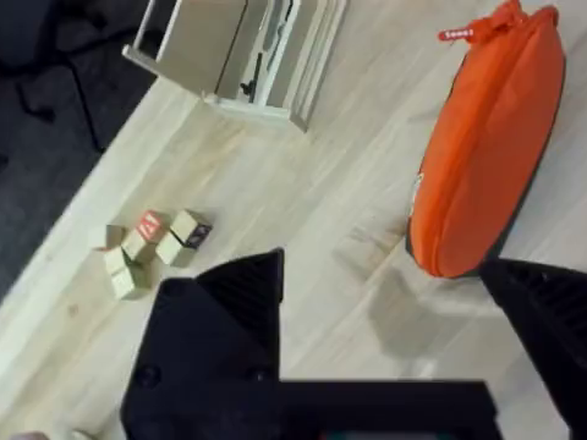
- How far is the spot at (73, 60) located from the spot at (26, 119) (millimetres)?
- 386 millimeters
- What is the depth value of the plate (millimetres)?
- not in frame
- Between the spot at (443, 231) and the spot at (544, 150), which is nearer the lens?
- the spot at (443, 231)
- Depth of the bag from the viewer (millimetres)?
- 328 millimeters
